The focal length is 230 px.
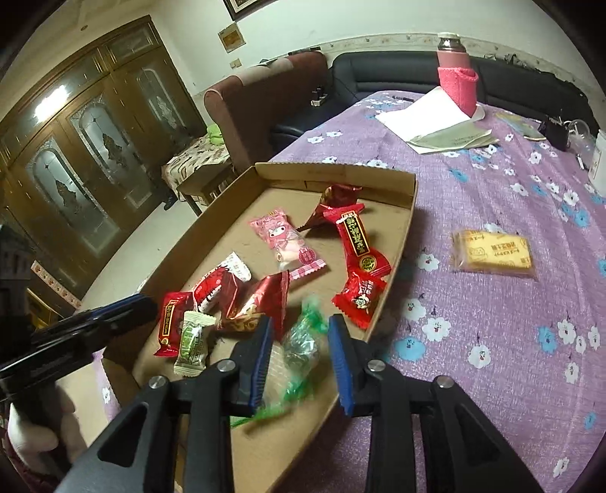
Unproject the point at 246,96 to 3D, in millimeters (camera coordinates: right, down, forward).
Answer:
(-283, -887, 1004)

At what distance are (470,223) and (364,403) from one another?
7.85 inches

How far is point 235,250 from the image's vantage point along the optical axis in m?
0.244

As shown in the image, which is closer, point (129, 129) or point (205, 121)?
point (129, 129)

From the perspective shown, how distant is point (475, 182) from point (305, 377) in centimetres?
26.9

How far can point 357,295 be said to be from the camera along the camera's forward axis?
0.154m

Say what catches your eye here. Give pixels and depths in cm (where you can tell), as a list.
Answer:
- green candy [303, 341]: 14.7 cm
- cardboard tray [411, 189]

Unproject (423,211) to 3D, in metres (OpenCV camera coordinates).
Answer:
(0.123, -0.050, 0.205)

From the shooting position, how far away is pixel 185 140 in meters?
2.528

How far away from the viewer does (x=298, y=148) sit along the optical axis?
0.346 metres

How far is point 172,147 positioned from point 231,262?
3.117 meters

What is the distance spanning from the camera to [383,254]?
0.613 feet

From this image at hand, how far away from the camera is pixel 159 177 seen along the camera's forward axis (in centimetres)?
247.3

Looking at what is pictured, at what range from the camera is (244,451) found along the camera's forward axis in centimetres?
11.8

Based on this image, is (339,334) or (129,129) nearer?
(339,334)

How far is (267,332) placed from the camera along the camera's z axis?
0.339 feet

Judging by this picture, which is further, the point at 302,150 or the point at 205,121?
the point at 205,121

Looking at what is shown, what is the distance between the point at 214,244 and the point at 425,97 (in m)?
0.463
